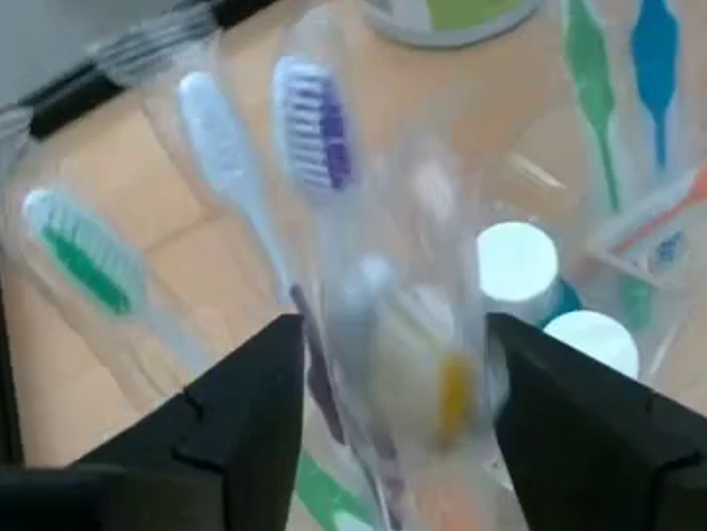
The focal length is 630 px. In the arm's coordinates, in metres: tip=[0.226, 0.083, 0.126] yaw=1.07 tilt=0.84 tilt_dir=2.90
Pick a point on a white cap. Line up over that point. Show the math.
White cap: at (587, 332)
Where the gripper would land: (469, 439)
Offset right in the image ≈ 0.038 m
Offset up in the image ≈ 0.010 m
Image right, in the arm's axes = (cos(yaw), sin(yaw)) = (cos(1.07), sin(1.07)) = (0.480, 0.877)
Image up, in the arm's axes = (-sin(yaw), cos(yaw)) = (-0.877, 0.480)
Move = offset right · image right + offset up · image up = 0.038 · (0.480, 0.877) + 0.010 · (-0.877, 0.480) = (0.009, 0.038) m
Goal = tip + move = (0.226, 0.083) + (0.009, 0.038) = (0.235, 0.121) m
Distance to move = √(0.009² + 0.038²) = 0.039 m
Lined up to begin with (within 0.02 m)? 0.039 ≥ 0.02, so no
